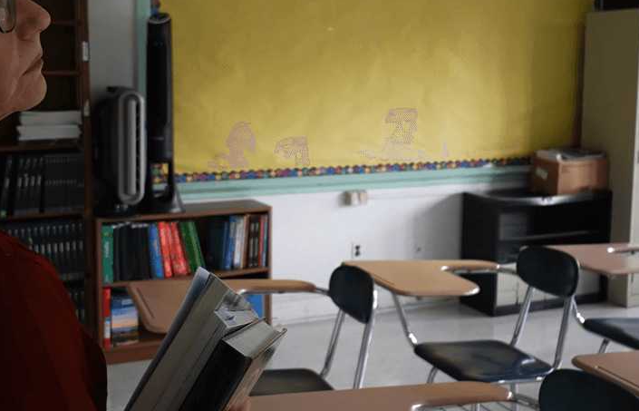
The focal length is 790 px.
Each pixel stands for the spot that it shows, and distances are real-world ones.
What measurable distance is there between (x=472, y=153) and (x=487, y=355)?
95.2 inches

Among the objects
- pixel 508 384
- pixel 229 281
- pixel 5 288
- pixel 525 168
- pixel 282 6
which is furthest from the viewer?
pixel 525 168

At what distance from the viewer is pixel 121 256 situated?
4.21 m

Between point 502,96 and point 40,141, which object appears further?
point 502,96

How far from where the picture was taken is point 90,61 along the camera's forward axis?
432cm

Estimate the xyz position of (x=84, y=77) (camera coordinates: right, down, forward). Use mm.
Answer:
(-1204, -659, 4066)

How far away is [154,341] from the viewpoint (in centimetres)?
433

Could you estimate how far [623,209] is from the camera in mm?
5295

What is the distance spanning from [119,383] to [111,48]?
180 cm

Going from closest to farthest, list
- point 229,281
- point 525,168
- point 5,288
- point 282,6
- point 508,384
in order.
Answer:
point 5,288, point 508,384, point 229,281, point 282,6, point 525,168

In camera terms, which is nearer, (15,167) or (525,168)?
(15,167)

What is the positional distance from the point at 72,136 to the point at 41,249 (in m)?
0.61

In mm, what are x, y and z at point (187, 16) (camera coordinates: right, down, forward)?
(-750, -1073, 4463)

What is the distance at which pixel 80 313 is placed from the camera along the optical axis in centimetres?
428

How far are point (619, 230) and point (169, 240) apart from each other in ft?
9.94

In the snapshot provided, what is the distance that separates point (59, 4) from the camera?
4199mm

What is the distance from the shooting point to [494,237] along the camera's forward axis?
201 inches

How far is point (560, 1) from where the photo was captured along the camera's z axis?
542 cm

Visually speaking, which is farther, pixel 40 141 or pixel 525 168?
pixel 525 168

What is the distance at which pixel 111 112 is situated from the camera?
13.4ft

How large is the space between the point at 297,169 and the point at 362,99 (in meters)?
0.61

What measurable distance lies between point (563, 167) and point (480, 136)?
58 centimetres

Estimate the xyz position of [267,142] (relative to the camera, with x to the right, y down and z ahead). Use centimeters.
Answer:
(-31, -38, 479)
